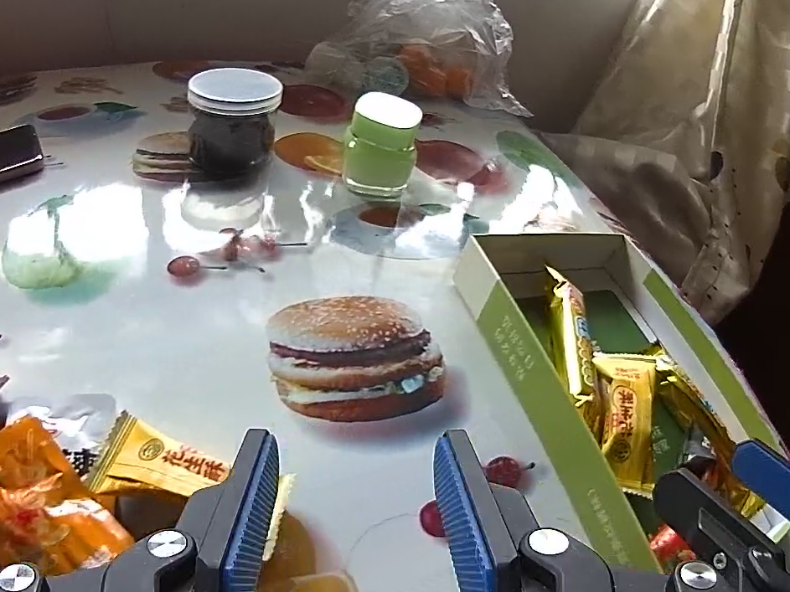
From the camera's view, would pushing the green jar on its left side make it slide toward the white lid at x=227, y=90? No.
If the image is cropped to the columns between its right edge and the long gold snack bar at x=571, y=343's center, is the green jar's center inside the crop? No.
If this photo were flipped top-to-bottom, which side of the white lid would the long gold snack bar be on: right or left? Right.
